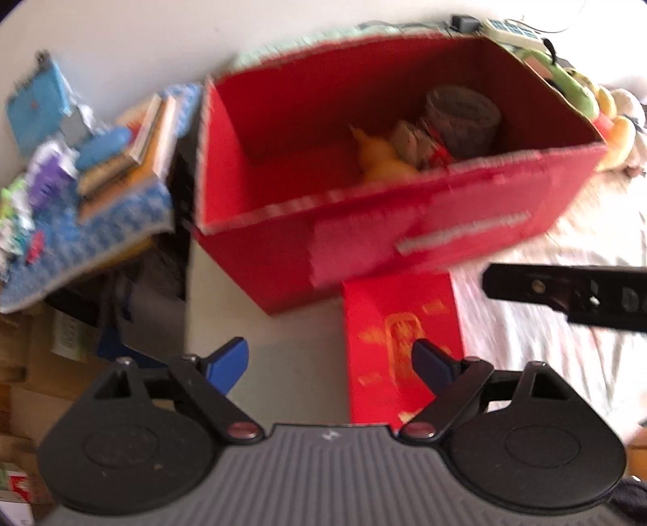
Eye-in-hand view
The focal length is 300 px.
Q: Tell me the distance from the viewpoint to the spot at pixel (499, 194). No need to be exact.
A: 0.17 metres
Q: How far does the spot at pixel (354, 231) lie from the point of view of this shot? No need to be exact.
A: 0.17 metres
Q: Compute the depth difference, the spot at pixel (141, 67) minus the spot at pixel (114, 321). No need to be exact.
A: -0.23 metres
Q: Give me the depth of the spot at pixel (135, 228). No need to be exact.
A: 0.35 metres
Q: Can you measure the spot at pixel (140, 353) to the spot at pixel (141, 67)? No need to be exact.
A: 0.77 metres
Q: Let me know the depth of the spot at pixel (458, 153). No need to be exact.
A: 0.29 metres
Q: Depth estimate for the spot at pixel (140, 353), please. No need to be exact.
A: 0.72 metres
